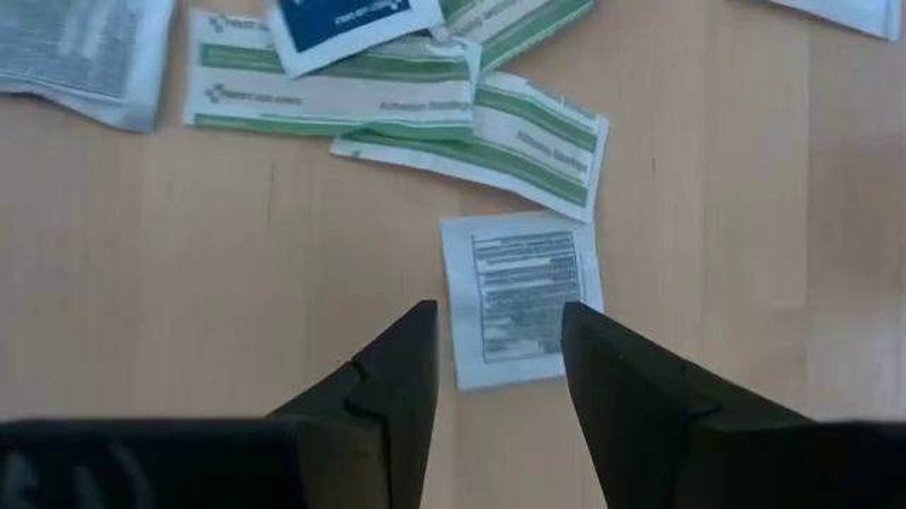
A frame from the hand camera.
Tell me the along-axis distance from the gripper's tips to the white packet at (532, 153). Answer in centimetres.
About 5.6 cm.

The gripper needs to line up with the white packet at (532, 153); what side-to-side move does that take, in centimetres?
Roughly 1.5 cm to the right.

